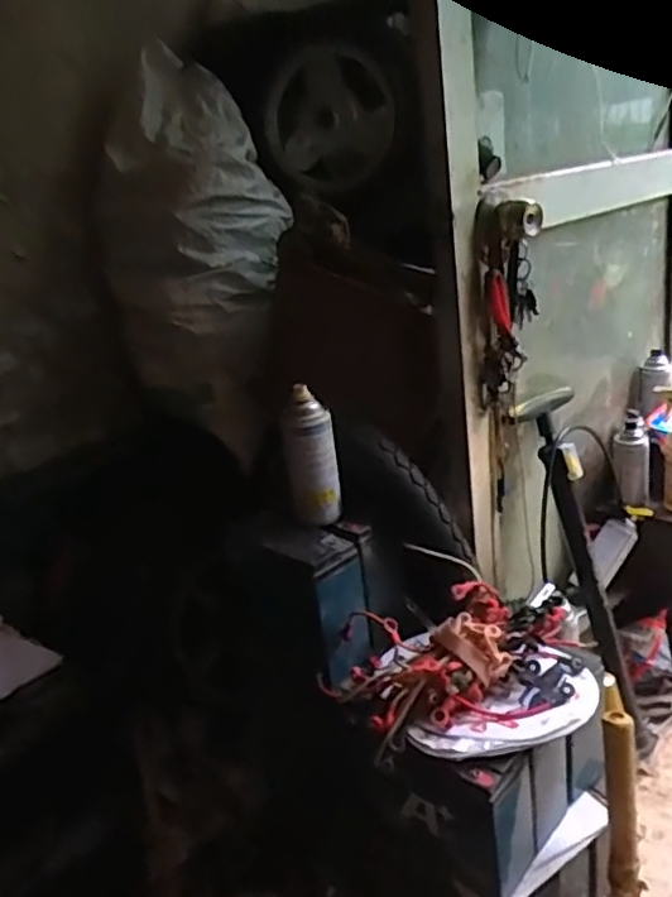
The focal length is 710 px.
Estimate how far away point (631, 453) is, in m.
1.25
